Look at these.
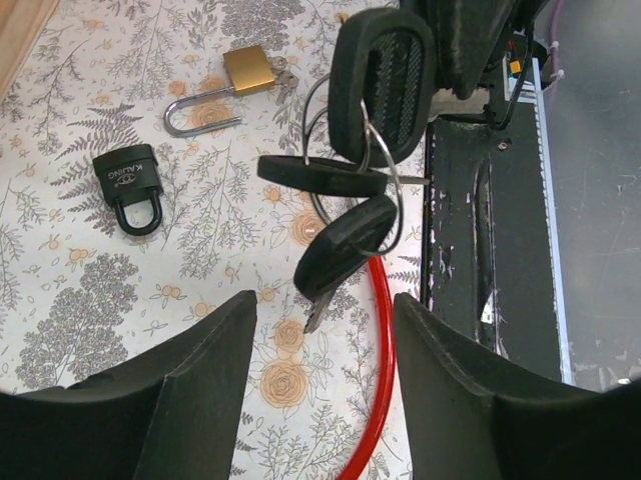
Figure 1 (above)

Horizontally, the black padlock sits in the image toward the left.
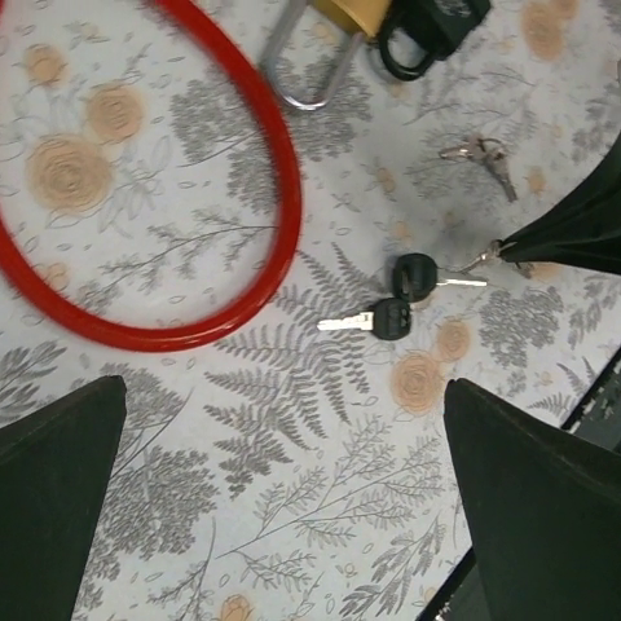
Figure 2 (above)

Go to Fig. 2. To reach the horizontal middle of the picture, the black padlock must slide left.
